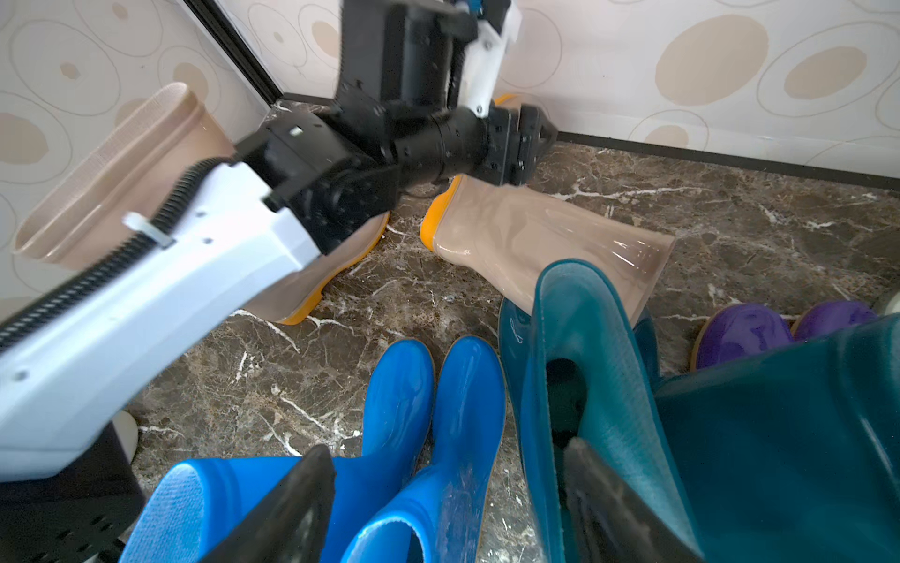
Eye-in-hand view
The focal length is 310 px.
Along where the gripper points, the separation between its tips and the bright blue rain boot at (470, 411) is 18 cm.
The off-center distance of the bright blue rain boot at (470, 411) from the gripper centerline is 2 cm right.
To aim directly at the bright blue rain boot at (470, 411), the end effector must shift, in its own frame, down.
